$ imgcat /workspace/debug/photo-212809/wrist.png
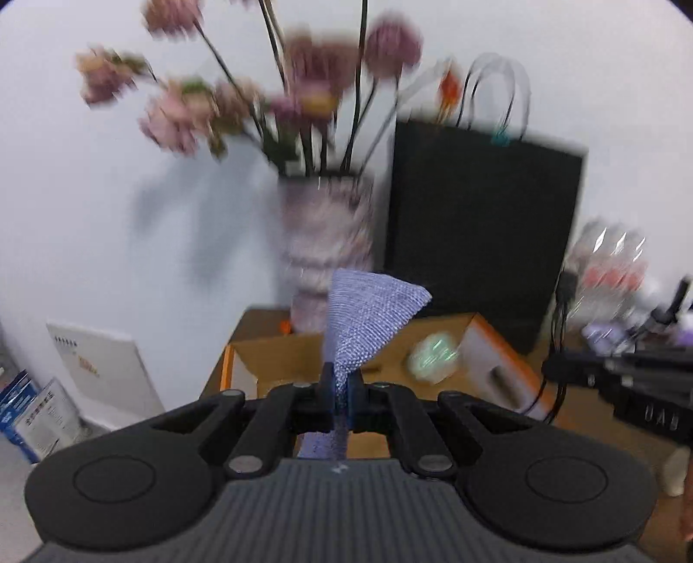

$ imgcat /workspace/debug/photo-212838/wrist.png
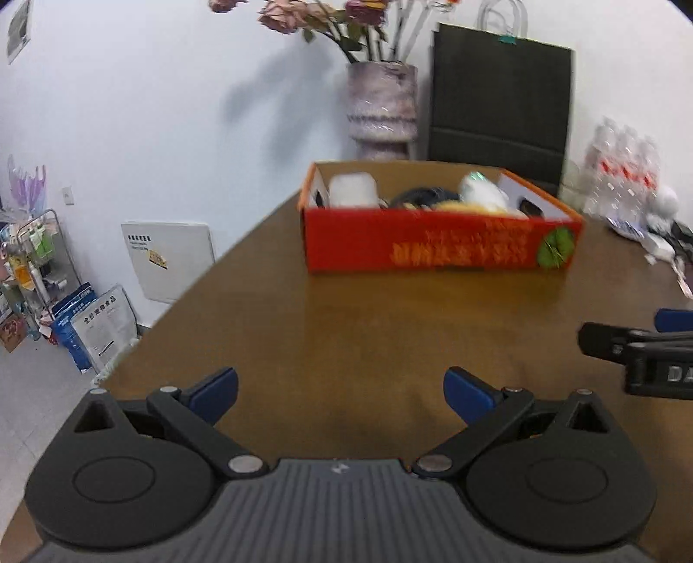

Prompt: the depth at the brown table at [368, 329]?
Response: About 10.2 inches.

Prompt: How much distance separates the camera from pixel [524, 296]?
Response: About 11.5 inches.

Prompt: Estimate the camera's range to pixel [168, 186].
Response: About 31.7 inches.

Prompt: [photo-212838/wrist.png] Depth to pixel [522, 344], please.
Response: About 9.3 inches.

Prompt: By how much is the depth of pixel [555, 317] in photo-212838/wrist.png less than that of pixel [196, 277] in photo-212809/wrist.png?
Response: 12.0 inches.

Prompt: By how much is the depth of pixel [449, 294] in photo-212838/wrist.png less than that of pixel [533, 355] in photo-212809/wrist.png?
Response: 6.0 inches.

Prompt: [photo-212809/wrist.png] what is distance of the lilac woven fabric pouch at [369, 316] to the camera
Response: About 5.5 inches.

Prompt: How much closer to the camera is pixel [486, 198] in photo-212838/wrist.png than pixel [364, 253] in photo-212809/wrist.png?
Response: 3.0 inches.

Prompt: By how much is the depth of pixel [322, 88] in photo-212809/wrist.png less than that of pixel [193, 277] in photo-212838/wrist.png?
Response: 29.0 inches.

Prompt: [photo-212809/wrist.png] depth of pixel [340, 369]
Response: About 4.9 inches.

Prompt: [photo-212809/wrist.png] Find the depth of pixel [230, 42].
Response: About 14.0 inches.

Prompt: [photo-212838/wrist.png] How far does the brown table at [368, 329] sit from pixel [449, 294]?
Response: About 3.6 inches.

